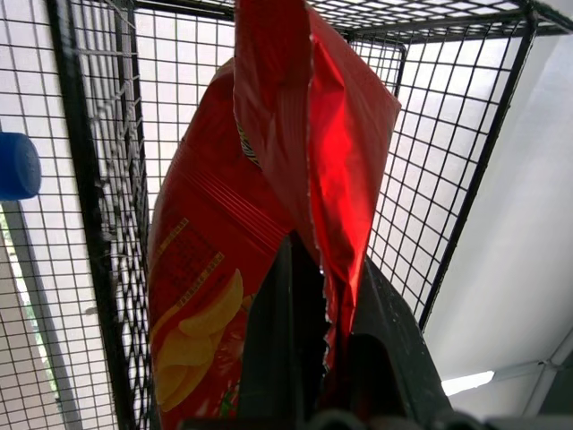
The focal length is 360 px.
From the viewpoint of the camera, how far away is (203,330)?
126 mm

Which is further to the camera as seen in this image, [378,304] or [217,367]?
[217,367]

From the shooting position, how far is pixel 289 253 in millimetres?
76

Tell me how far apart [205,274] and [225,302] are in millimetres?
14

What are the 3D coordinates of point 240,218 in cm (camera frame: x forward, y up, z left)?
(12.7, -0.1, 1.6)

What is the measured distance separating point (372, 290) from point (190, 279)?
0.083 m

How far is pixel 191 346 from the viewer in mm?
127

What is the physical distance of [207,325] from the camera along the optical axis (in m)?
0.126

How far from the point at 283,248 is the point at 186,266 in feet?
0.227

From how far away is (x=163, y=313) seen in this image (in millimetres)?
135

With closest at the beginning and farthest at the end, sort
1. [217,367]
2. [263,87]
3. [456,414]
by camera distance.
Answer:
1. [456,414]
2. [263,87]
3. [217,367]

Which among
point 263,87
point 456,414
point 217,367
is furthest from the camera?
point 217,367

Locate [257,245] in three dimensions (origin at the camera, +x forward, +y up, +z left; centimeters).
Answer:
(12.1, -1.0, 1.0)

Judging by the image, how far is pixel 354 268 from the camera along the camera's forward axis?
68mm

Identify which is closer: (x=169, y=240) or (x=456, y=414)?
(x=456, y=414)

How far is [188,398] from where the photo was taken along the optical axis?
0.123 meters

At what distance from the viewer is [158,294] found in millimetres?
140

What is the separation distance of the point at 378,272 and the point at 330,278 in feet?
0.051

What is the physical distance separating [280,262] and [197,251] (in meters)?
0.067

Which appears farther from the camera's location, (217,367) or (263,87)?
(217,367)

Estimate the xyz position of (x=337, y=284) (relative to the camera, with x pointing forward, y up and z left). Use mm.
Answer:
(68, -13, -10)

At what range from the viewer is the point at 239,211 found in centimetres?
12.8

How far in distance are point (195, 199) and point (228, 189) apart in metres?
0.017
